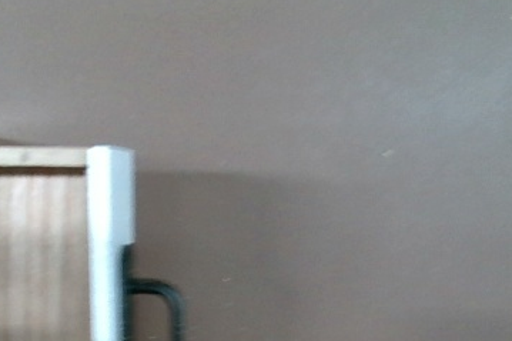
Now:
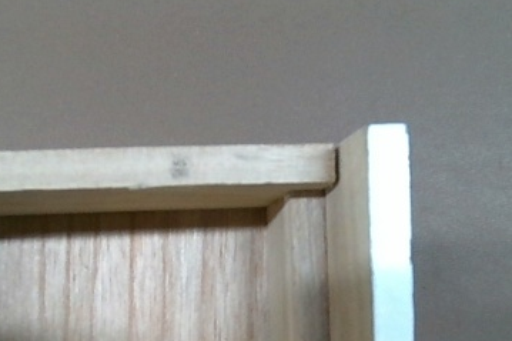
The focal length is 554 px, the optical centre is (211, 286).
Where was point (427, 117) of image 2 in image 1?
[267, 92]
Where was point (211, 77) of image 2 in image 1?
[121, 56]
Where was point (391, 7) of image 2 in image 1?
[248, 10]
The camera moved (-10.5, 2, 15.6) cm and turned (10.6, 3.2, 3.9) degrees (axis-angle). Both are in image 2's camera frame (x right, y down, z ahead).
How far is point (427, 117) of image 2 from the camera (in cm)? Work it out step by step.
Same point in image 1: (267, 92)
Lens distortion: small
With the camera's turn undone = (267, 92) rotated by (-10.6, -3.2, -3.9) degrees = (225, 200)
Shift in x = 225 - 427 = -202 px
Pixels from centre = 225 - 211 = 14 px
Depth = (focal length * move right - pixels from centre * move ahead) / shift = (554 * (-10.5) - 14 * 15.6) / (-202) = (-5817 - 218.4) / (-202) = -6035.4 / (-202) = 29.9 cm
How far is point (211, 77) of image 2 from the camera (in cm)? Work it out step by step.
Same point in image 1: (121, 56)
Lens distortion: small
With the camera's turn undone = (121, 56) rotated by (-10.6, -3.2, -3.9) degrees = (83, 174)
Shift in x = 83 - 211 = -128 px
Pixels from centre = 83 - 211 = -128 px
Depth = (focal length * move right - pixels from centre * move ahead) / shift = (554 * (-10.5) - (-128) * 15.6) / (-128) = (-5817 - (-1996.8)) / (-128) = -3820.2 / (-128) = 29.8 cm
